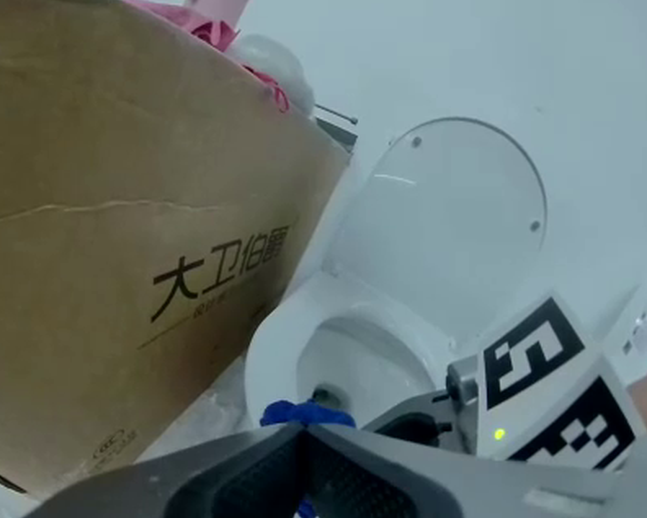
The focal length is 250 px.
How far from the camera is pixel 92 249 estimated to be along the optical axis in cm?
13.7

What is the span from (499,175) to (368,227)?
0.908 feet

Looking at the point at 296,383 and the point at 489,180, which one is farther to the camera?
the point at 489,180

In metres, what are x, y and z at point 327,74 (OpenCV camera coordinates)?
(0.023, -0.562, 0.684)

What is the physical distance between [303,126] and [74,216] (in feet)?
1.02

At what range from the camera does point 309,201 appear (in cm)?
58.3

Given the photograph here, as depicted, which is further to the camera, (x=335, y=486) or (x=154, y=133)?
(x=154, y=133)

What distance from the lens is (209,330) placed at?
1.326 ft

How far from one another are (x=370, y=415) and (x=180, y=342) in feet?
1.42

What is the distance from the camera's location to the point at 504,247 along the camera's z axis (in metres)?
0.44

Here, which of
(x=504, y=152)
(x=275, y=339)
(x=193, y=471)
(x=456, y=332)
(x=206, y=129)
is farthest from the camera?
(x=456, y=332)

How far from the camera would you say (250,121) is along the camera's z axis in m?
0.24

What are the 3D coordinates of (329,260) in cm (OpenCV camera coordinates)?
(1.3, 0.3, 53.2)

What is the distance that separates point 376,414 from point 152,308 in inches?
19.50

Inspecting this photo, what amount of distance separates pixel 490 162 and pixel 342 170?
15.35 inches

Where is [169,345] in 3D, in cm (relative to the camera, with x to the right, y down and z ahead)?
(-21.8, 11.8, 29.3)

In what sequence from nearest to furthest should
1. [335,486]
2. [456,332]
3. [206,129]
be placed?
[335,486]
[206,129]
[456,332]

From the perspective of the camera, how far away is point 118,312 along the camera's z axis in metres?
0.18

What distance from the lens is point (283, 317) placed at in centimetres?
32.8

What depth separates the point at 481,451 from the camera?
0.08 metres

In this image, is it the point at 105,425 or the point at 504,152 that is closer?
the point at 105,425

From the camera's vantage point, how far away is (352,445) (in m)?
0.07

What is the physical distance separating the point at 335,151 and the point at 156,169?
45.2 centimetres
